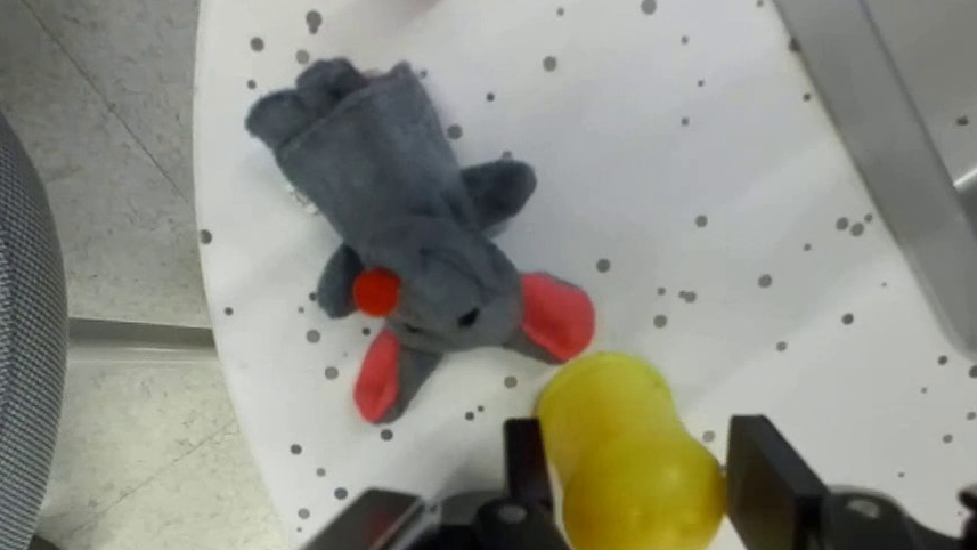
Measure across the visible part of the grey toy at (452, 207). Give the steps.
Actual size ≈ 4.4 cm
Endpoints: (333, 254), (534, 175)
Size in the image = √((534 − 333)² + (254 − 175)²) = 216 px
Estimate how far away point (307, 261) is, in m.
0.180
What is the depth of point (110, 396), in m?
0.775
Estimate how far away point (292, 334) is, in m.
0.186
